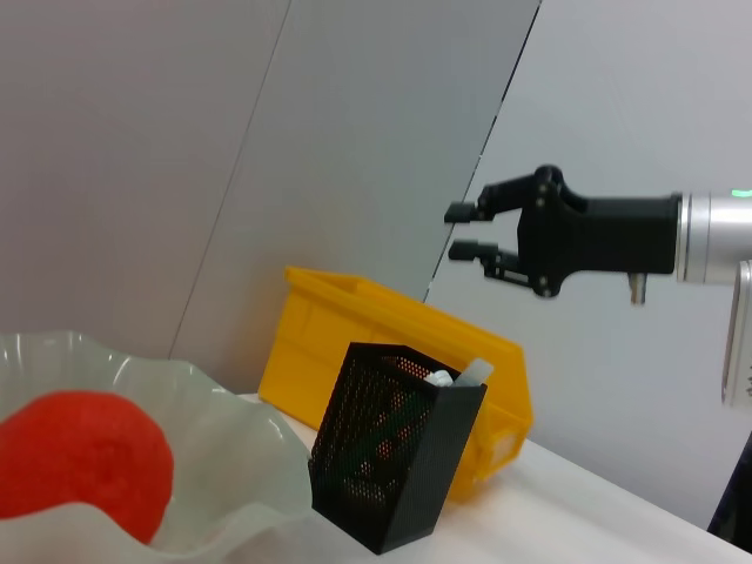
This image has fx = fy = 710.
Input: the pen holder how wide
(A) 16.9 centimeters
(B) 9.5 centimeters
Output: (B)
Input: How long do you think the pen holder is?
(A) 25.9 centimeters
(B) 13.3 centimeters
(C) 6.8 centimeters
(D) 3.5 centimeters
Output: (B)
